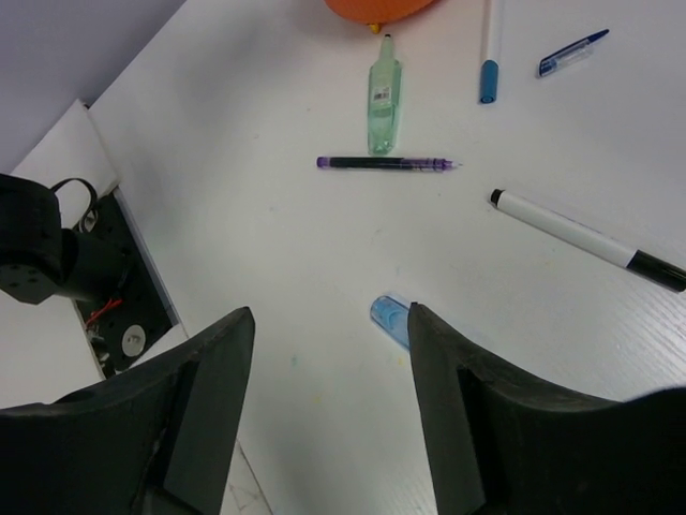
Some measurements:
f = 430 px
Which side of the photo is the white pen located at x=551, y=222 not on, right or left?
Left.
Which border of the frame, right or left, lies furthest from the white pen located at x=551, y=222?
Left.
